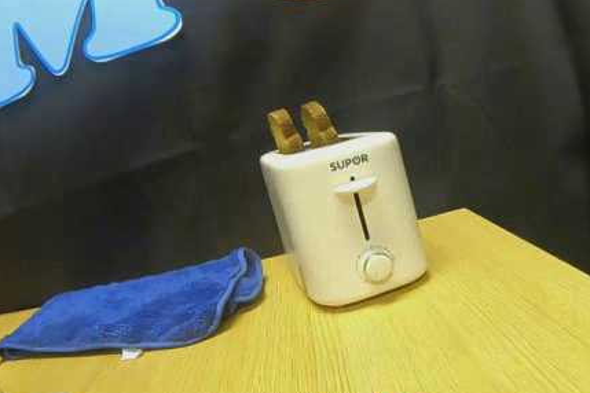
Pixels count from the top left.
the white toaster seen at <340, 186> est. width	13 cm
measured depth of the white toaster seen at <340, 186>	39 cm
